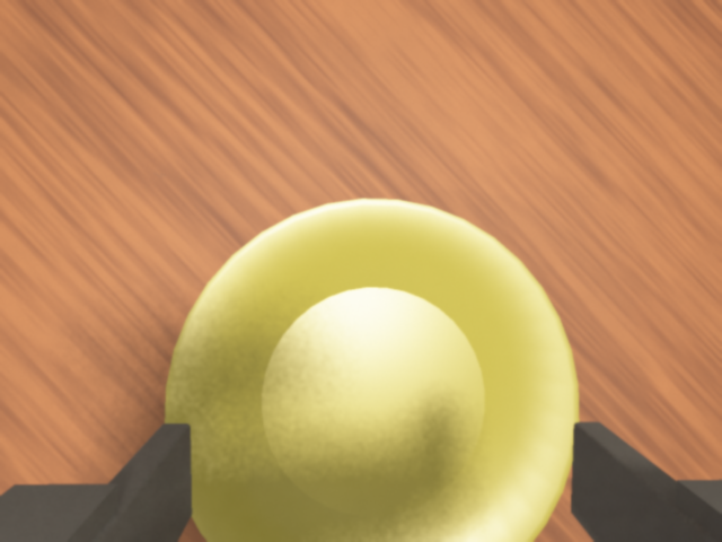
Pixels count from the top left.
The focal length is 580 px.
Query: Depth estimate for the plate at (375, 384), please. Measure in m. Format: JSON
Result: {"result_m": 0.276}
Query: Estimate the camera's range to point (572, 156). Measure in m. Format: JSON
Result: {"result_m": 0.299}
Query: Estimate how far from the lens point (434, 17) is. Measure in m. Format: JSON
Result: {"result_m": 0.297}
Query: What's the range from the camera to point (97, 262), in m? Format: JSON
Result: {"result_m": 0.272}
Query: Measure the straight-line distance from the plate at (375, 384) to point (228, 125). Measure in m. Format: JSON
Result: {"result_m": 0.144}
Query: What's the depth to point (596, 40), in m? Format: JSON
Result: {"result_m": 0.305}
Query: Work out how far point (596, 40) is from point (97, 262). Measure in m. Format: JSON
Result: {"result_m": 0.276}
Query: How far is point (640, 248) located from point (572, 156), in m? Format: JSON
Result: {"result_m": 0.059}
